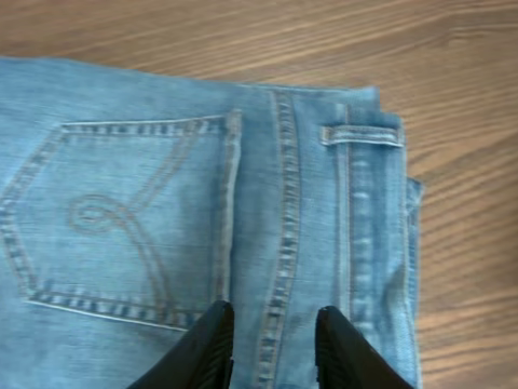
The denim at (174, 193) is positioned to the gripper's left.
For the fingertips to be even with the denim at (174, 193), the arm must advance 163 mm.
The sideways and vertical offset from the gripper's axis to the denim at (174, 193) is 76 mm left and 41 mm down.
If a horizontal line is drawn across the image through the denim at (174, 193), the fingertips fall below it.
